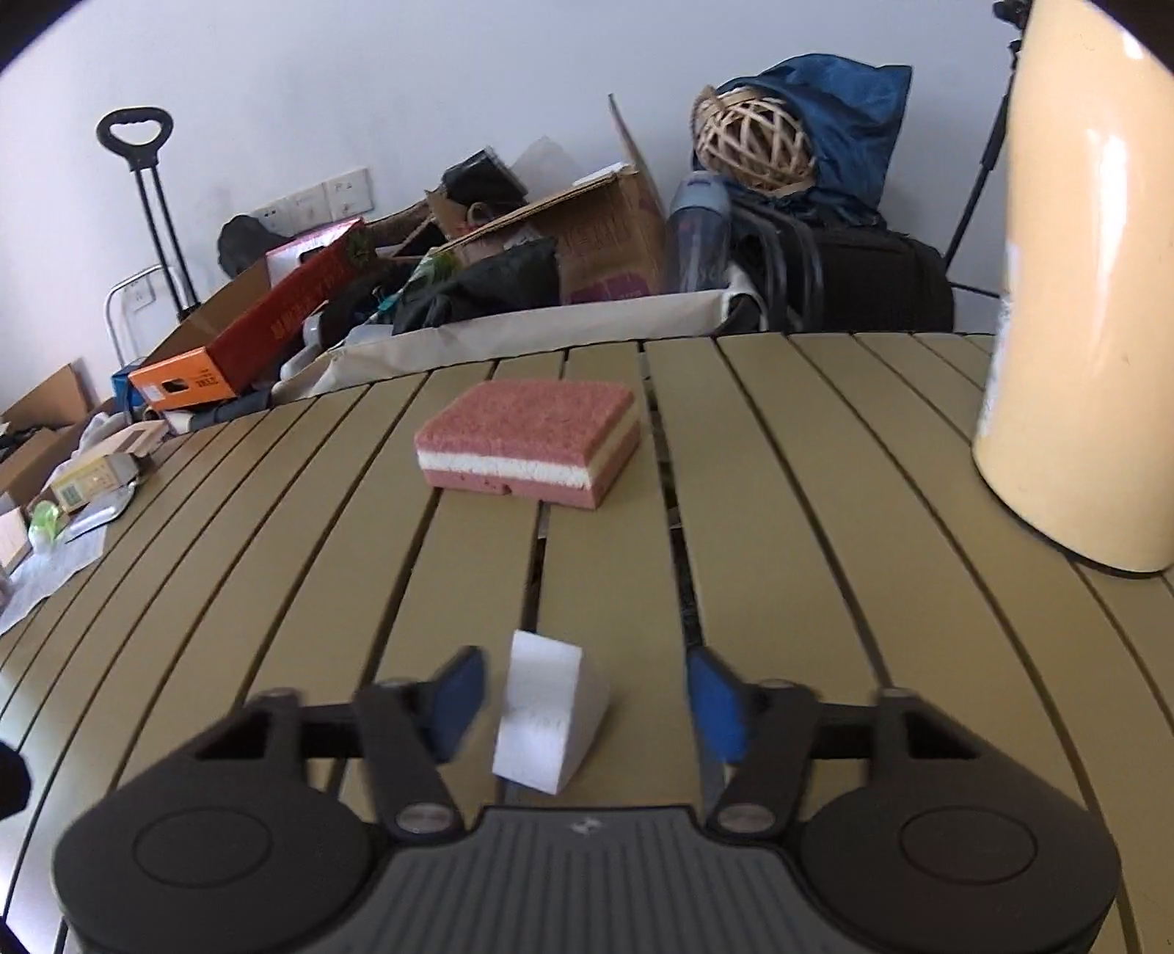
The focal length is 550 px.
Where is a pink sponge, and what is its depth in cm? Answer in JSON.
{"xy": [529, 453], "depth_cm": 25.1}
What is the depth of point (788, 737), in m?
0.07
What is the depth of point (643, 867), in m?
0.05
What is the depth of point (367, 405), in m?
0.42
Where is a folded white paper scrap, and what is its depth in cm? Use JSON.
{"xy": [547, 724], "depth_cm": 13.9}
